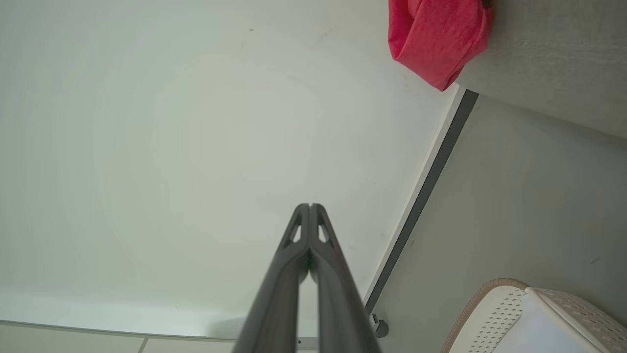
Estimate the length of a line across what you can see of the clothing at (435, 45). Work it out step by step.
True size ~ 8.0 cm
Edge pixels: (389, 45), (487, 45)
Size in pixels = 487 - 389 = 98 px
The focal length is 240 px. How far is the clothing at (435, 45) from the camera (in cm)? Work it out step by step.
Distance from the camera = focal length * true size / size in pixels = 240 * 8.0 / 98 = 19.6 cm
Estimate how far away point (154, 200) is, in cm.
71.5
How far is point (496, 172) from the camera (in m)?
0.554
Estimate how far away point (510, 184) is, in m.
0.514
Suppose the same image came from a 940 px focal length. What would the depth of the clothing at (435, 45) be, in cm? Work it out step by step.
Distance from the camera = focal length * true size / size in pixels = 940 * 8.0 / 98 = 76.7 cm
